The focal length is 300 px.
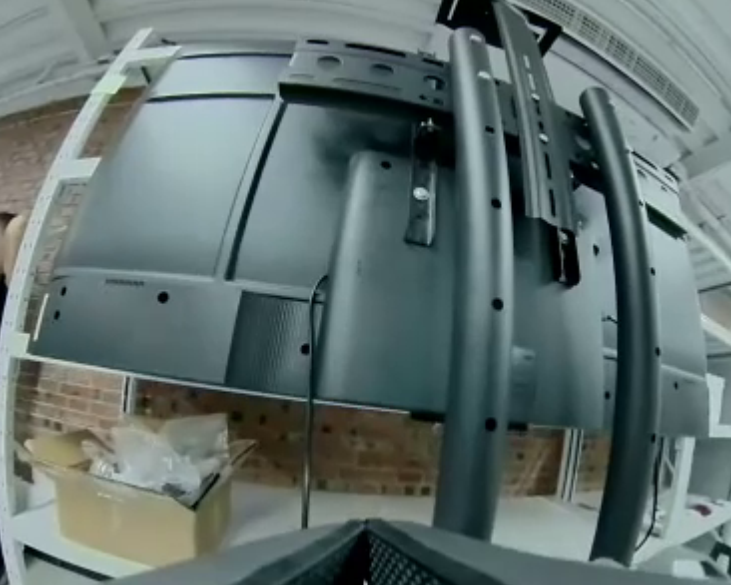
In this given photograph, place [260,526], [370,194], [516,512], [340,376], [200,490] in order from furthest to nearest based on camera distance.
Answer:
[516,512], [260,526], [200,490], [370,194], [340,376]

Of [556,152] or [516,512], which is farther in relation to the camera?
[516,512]

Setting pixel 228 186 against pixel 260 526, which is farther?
pixel 260 526

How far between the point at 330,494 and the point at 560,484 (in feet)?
3.737

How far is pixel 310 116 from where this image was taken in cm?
43.7

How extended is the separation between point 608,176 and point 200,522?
2.766ft

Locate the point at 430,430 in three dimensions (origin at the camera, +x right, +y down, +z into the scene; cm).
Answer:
(27.8, 56.6, 115.1)

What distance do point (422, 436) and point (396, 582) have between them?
3.962 ft

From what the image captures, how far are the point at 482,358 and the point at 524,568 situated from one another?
165mm

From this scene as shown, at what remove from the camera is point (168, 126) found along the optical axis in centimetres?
41.1

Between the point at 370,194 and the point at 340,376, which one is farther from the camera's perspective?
the point at 370,194

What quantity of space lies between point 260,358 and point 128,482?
1.463 feet

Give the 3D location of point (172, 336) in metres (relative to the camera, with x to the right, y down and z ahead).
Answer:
(-0.191, 0.036, 0.267)

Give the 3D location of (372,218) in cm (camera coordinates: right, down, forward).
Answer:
(0.8, -8.2, 34.2)

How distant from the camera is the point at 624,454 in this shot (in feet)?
0.749

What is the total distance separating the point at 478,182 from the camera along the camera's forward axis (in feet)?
0.864

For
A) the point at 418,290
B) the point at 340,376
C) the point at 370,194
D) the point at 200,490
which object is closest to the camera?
the point at 340,376

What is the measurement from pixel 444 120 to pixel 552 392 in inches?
13.49

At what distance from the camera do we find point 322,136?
42.3cm

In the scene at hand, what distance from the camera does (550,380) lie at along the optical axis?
0.985 ft

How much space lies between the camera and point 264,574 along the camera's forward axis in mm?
53

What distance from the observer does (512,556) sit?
6.0cm

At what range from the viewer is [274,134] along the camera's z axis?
41.6 centimetres
